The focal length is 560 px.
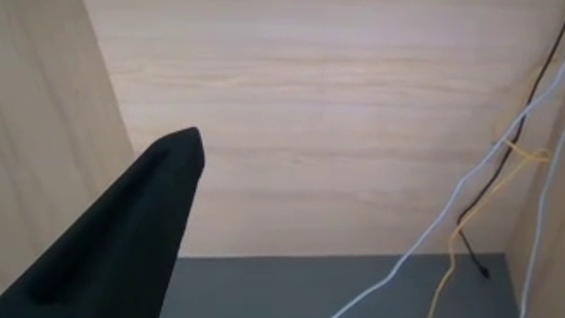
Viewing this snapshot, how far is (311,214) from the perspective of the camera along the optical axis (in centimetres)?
118.8

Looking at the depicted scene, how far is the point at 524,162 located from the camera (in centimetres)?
104.0

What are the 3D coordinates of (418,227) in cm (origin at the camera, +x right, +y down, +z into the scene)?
(29.3, 14.9, 120.3)

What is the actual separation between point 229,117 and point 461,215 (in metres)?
0.518

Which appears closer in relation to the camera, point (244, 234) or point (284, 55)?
point (284, 55)

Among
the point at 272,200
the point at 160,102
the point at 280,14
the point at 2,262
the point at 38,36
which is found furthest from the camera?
the point at 272,200

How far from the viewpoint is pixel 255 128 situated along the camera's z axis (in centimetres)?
103.7

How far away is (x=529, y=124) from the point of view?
96.8 cm

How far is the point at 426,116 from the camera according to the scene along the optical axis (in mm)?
990

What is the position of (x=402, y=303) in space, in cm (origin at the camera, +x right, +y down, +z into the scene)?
(25.6, 30.7, 118.7)

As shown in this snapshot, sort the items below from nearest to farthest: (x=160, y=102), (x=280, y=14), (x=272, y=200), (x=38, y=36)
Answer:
1. (x=38, y=36)
2. (x=280, y=14)
3. (x=160, y=102)
4. (x=272, y=200)

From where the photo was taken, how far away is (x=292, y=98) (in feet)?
3.241

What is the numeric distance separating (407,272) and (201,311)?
44.1 centimetres

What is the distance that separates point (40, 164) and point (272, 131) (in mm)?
396

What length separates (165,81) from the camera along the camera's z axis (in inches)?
38.60

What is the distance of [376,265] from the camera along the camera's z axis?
124.9 cm

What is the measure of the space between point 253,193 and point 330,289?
274mm

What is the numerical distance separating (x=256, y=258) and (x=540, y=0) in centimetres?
79.5

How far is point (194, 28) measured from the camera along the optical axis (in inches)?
35.77

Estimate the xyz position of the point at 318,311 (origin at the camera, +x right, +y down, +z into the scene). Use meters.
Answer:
(0.079, 0.320, 1.197)

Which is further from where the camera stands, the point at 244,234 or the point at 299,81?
the point at 244,234

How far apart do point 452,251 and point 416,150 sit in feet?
1.067

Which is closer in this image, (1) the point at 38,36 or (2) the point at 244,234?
(1) the point at 38,36
